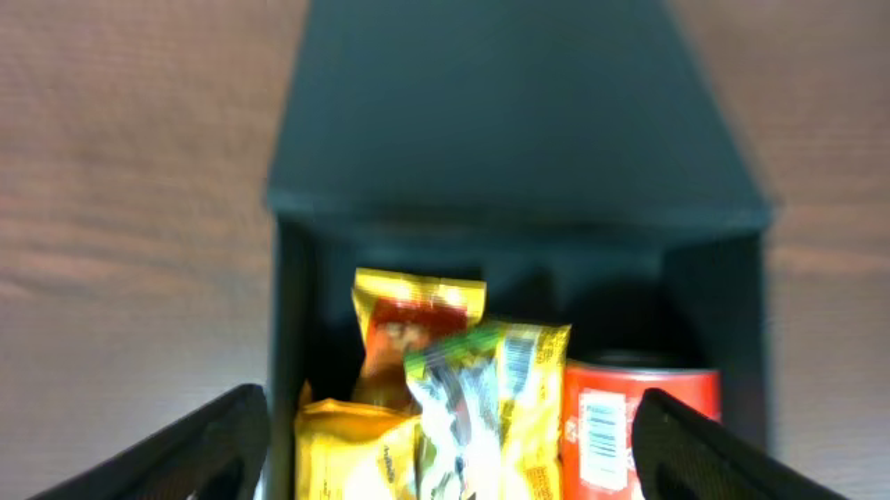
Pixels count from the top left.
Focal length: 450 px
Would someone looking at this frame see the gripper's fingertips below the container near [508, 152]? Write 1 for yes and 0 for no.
1.
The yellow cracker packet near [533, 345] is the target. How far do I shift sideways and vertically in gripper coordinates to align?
Go 1.5 inches to the right and 2.2 inches down.
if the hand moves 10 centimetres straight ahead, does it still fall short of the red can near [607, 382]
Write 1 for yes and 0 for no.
0
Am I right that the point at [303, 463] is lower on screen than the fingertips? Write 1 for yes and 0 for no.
1.
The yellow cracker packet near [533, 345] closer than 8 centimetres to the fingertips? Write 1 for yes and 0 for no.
0
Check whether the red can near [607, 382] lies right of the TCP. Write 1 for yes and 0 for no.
1
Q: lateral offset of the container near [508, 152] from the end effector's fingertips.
It comes to 0.9 inches to the right.
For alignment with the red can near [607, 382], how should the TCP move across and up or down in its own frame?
The in-plane displacement from the gripper axis to the red can near [607, 382] amounts to 2.6 inches to the right and 2.4 inches down.
